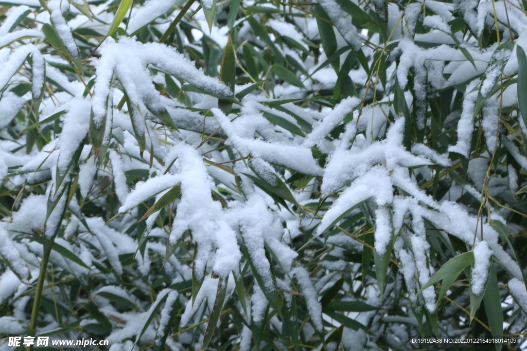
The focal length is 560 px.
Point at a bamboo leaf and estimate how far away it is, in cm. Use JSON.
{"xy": [228, 75], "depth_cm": 75.9}
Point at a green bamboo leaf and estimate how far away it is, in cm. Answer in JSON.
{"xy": [383, 261], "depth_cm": 67.5}
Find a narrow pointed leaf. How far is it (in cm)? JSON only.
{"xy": [451, 268], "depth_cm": 68.1}
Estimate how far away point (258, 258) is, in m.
0.703
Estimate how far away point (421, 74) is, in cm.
84.1
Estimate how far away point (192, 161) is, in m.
0.744
